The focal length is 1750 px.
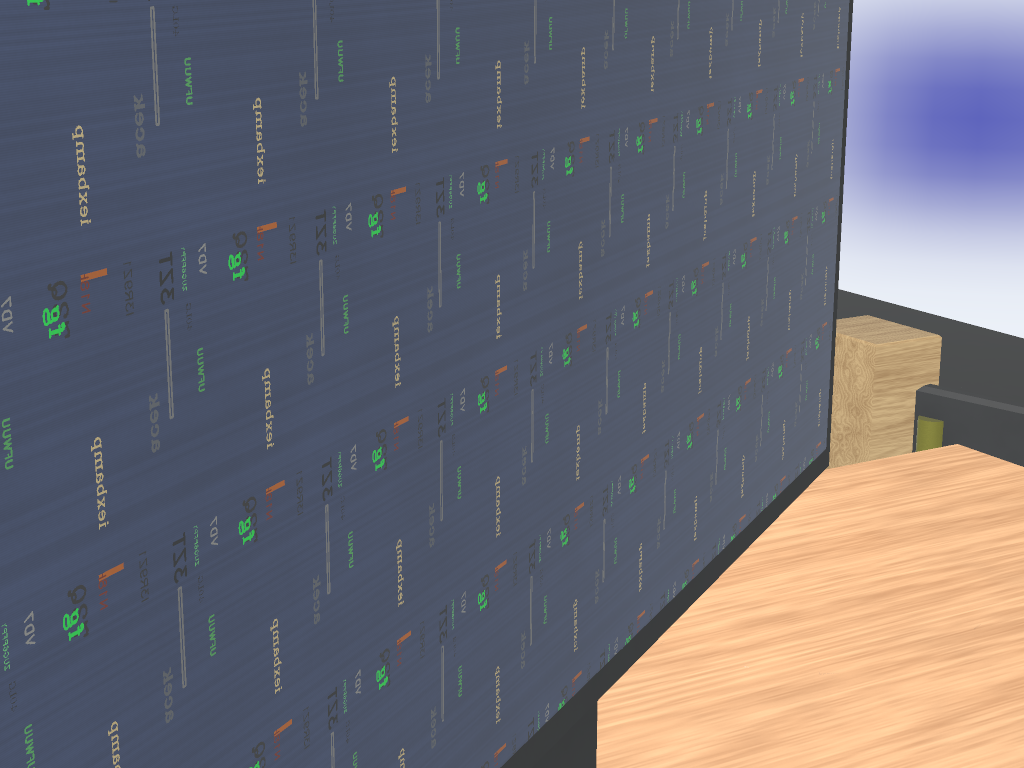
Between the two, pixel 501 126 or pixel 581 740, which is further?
pixel 581 740

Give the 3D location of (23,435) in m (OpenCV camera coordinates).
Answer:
(-0.085, 0.009, 0.303)

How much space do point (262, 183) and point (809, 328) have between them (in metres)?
0.448

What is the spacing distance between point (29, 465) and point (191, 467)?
4.9cm

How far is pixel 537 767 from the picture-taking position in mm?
564

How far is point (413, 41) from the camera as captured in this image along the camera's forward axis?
1.358 feet

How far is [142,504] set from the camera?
1.104 feet

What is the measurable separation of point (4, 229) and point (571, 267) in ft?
0.810

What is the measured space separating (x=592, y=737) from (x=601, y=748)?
0.249m

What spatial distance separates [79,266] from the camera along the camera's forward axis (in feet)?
1.022

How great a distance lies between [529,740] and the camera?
530mm

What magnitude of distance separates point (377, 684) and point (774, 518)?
1.159ft

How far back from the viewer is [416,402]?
1.431ft

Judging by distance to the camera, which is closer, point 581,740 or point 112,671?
point 112,671

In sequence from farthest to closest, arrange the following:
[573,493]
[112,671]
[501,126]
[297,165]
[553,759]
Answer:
[553,759] > [573,493] > [501,126] > [297,165] > [112,671]

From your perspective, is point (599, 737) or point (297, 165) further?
point (599, 737)

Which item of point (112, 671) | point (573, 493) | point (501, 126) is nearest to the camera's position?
point (112, 671)

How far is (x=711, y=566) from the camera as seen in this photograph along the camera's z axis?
0.679 meters

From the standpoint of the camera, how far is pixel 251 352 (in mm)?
365

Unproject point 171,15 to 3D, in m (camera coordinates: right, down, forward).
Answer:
(-0.064, -0.069, 0.328)

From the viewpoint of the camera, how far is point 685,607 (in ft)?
2.150

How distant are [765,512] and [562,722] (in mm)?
215

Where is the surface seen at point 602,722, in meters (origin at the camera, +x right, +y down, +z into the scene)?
(0.045, 0.170, 0.877)
